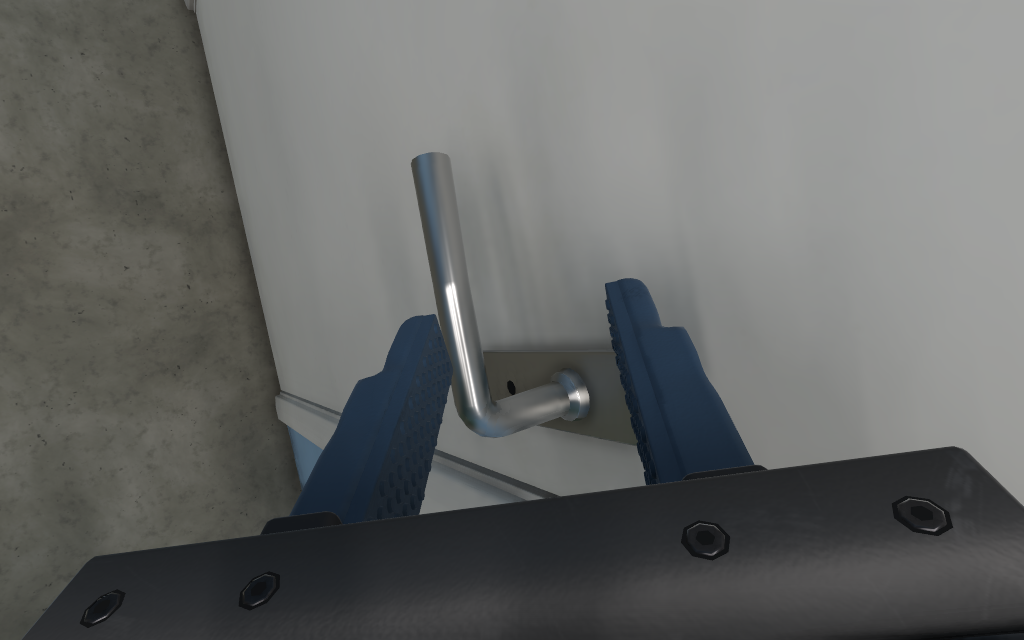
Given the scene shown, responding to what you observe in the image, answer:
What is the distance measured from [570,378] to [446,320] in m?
0.07

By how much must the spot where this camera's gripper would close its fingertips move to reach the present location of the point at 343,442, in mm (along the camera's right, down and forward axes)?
(-37, 22, -47)

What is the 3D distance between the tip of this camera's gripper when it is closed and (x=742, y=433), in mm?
91

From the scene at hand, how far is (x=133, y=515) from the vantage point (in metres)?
0.99

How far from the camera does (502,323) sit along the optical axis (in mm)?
309

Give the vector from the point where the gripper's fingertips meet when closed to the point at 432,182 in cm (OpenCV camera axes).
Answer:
(-3.6, -5.9, 6.7)

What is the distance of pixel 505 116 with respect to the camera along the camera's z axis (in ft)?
0.87

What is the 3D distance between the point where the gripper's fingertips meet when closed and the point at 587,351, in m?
0.10

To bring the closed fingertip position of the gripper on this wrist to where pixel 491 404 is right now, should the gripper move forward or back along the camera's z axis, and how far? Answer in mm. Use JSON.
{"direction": "forward", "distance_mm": 73}

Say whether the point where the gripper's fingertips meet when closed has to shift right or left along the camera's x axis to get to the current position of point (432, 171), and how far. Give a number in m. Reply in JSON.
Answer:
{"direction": "left", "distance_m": 0.036}

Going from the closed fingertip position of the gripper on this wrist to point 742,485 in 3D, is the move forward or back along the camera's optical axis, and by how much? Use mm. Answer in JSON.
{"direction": "back", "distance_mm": 92}

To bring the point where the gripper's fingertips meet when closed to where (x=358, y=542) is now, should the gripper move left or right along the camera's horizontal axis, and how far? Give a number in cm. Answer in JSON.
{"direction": "left", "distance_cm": 2.3}

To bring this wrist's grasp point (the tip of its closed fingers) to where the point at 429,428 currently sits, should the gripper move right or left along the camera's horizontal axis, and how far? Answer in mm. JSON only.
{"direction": "left", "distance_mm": 23}

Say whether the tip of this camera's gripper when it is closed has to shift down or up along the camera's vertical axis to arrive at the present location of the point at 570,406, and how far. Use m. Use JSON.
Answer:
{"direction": "down", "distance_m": 0.037}

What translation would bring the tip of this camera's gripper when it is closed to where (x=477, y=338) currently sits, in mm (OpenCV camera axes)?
(-18, 5, 69)

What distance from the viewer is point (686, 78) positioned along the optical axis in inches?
6.99

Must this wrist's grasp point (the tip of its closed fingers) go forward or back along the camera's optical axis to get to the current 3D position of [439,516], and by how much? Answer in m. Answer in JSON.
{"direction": "back", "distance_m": 0.086}

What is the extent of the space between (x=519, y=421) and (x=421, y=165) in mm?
115

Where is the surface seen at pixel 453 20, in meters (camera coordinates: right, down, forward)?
(-0.031, -0.161, 0.289)
